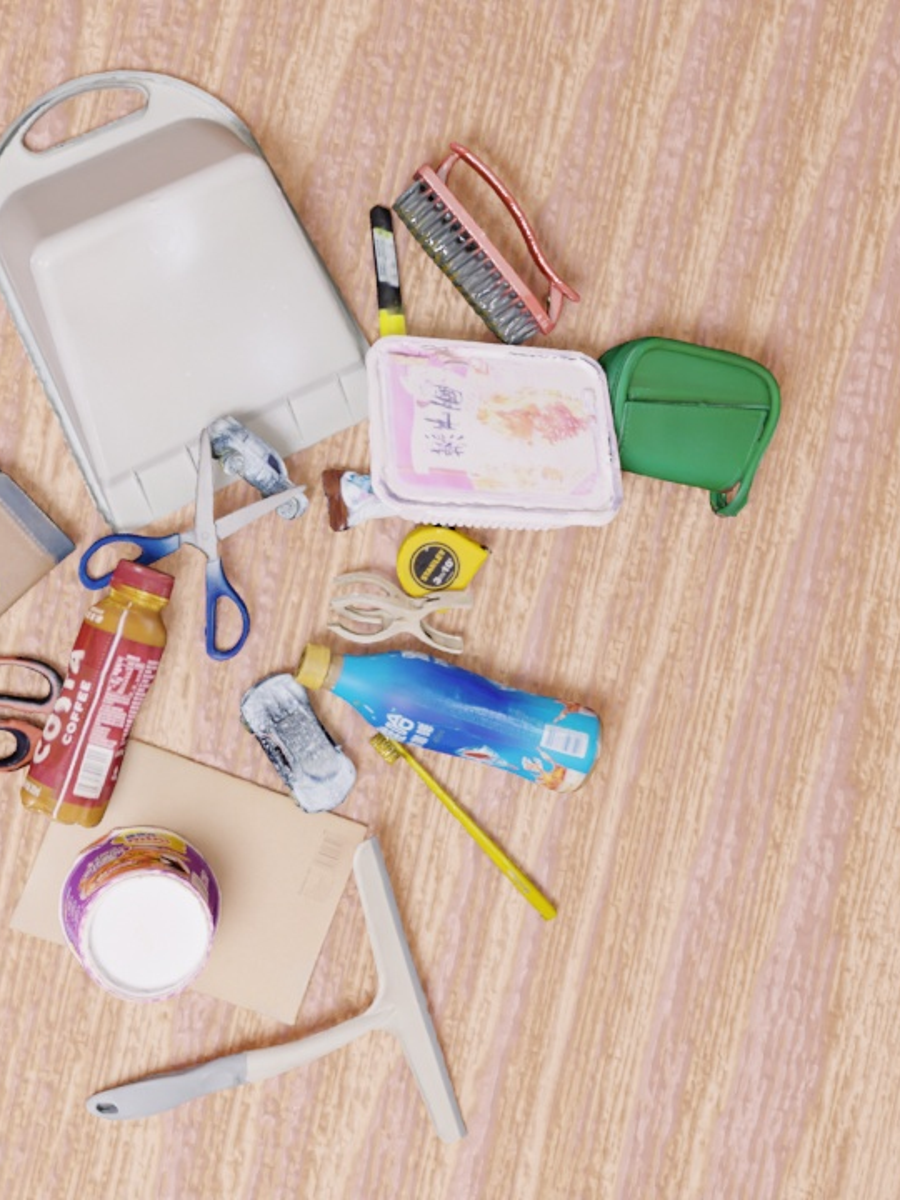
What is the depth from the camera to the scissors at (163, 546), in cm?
103.0
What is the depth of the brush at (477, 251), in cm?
107.2
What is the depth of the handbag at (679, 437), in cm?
110.7
